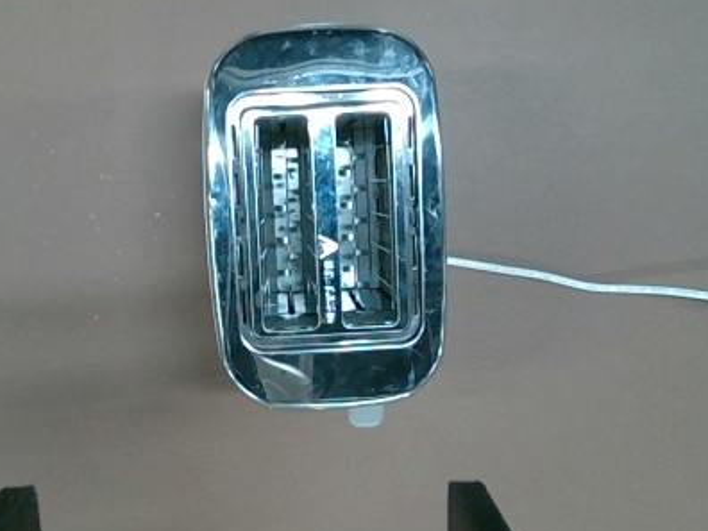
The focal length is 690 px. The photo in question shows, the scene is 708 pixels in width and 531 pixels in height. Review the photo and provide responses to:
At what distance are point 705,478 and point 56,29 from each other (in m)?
0.724

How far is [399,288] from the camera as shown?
46.1cm

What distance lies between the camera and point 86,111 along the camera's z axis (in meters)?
0.587

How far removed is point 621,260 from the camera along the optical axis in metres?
0.652

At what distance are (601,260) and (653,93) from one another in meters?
0.155

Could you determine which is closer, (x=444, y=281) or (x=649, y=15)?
(x=444, y=281)

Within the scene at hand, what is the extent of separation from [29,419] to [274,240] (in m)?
0.322

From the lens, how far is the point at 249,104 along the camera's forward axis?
0.425 m

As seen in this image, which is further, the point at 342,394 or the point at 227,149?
the point at 342,394

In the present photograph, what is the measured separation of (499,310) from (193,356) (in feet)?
0.924

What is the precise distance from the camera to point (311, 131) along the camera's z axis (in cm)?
43.3

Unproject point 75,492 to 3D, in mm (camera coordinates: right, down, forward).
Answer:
(-259, 212, 628)

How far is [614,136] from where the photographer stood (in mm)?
636

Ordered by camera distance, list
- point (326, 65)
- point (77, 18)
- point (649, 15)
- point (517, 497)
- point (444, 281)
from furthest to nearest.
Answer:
point (517, 497), point (649, 15), point (77, 18), point (444, 281), point (326, 65)

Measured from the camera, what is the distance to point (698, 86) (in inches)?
25.12

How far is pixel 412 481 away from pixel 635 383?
0.226m

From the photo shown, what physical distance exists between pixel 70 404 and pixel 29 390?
4.0 centimetres

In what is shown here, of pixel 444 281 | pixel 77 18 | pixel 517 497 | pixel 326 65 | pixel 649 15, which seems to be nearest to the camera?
pixel 326 65

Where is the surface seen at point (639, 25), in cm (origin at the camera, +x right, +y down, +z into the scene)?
(25.1, -21.2, 62.6)

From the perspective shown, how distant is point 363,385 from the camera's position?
1.524 ft

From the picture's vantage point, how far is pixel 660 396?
672 mm

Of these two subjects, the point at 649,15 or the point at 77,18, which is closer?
the point at 77,18

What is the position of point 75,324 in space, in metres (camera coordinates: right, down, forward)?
(-0.252, 0.054, 0.609)
